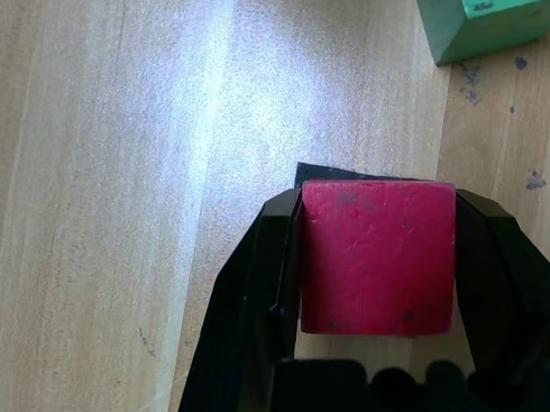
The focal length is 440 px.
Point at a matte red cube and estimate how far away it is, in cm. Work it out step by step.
Position in the image: (377, 261)
Edge pixels: (378, 180), (378, 335)
Size in the image = 335 - 180 = 155 px
Real size ≈ 4.1 cm
Depth = focal length · real size / size in the image = 440 · 4.1 / 155 = 11.6 cm
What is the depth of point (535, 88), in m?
0.152
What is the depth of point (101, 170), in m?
0.155
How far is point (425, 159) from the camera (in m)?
0.152
